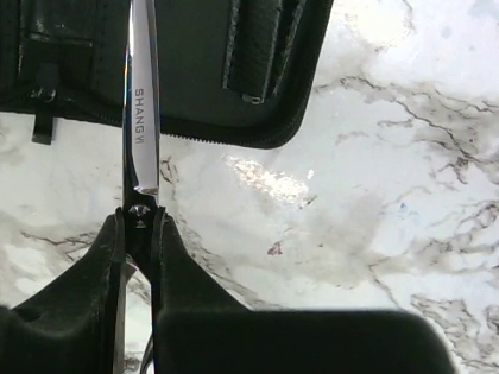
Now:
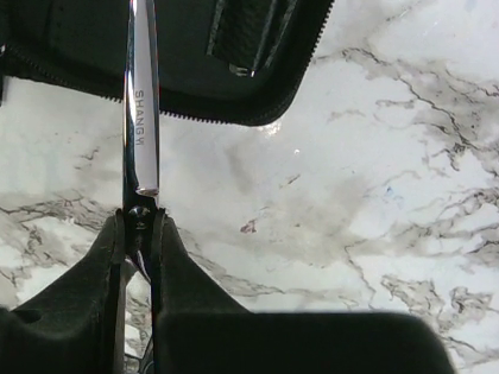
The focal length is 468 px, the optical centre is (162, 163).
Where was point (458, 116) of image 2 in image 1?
[455, 132]
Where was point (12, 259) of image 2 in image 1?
hidden
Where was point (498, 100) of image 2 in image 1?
[490, 115]
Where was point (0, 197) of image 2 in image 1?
[49, 230]
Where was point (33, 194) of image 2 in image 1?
[78, 225]
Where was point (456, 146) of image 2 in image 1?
[460, 160]
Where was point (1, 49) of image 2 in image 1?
[52, 94]
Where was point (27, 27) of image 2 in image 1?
[73, 75]
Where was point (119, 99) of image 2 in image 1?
hidden
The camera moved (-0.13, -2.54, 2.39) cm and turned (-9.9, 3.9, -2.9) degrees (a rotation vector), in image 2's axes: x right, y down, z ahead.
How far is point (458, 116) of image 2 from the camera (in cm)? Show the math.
Same point in image 1: (455, 132)
Lens distortion: small
With the camera's turn undone = (455, 132) rotated by (9.9, -3.9, 2.9) degrees = (422, 66)
Shift in y = 66 - 116 = -50 px
Pixels from centre = 66 - 163 = -97 px
Depth = (focal length * move down - pixels from centre * move ahead) / shift = (468 * (-2.54) - (-97) * 2.39) / (-50) = (-1188.72 - (-231.83)) / (-50) = -956.89 / (-50) = 19.1 cm
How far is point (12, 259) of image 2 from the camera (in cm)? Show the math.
Same point in image 1: hidden, so can't triangulate
Depth ~ 22.5 cm
